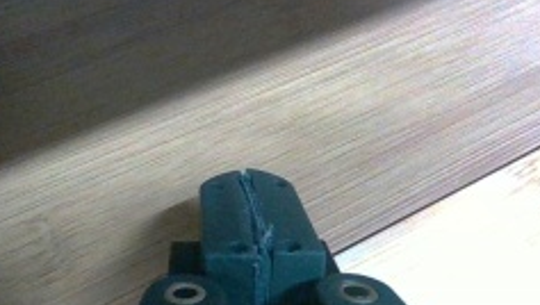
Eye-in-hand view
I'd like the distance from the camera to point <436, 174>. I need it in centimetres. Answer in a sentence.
The range from the camera to point <436, 174> is 13.3 cm.
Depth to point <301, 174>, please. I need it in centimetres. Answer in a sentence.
Relative to the camera, point <301, 174> sits at a depth of 12.9 cm.
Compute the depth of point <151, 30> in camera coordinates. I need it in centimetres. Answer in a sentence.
As far as I can tell, point <151, 30> is 15.3 cm from the camera.
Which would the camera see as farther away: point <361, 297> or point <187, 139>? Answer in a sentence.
From the camera's viewpoint, the farther of point <361, 297> and point <187, 139> is point <187, 139>.
